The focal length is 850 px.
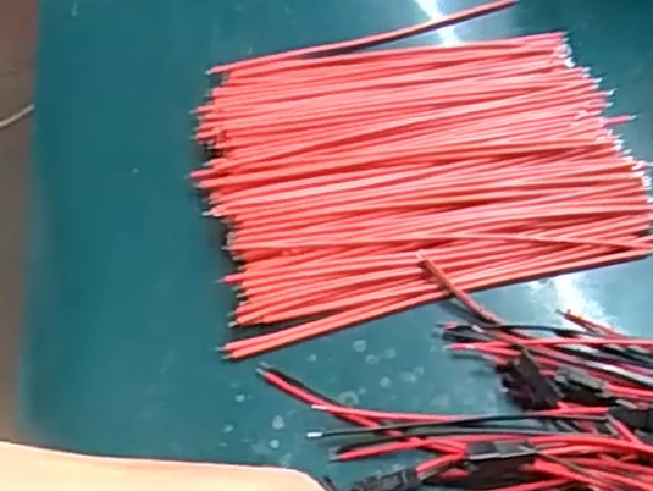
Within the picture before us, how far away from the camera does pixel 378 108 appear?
1.064 ft

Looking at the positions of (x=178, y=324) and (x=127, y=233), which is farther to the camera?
(x=127, y=233)

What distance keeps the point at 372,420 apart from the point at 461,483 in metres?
0.032

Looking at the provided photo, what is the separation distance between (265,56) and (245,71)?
0.044 feet

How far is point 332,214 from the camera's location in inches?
11.50

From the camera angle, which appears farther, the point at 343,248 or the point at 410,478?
the point at 343,248

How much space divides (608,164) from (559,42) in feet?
0.252

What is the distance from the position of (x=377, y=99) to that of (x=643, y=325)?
0.132 m

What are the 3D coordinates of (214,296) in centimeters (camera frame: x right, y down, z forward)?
(-3.6, 1.6, 27.7)

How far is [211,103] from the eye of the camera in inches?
13.23

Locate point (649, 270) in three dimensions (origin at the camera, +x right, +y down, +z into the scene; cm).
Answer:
(10.7, 0.8, 27.6)

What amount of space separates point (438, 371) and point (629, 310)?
0.213 feet

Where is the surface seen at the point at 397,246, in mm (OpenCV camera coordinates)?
(24, 0, 282)

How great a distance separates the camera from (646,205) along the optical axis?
290mm

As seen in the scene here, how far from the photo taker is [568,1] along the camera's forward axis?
0.378m

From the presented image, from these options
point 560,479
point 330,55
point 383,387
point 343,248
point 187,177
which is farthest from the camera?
point 330,55

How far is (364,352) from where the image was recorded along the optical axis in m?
0.264

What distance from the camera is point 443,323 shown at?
0.268 meters

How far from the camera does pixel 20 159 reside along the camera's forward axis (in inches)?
53.88

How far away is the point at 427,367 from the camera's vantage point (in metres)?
0.260

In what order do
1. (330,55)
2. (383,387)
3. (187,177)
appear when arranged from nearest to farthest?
(383,387)
(187,177)
(330,55)

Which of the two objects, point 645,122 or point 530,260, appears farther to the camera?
point 645,122

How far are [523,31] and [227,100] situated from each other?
0.424 ft
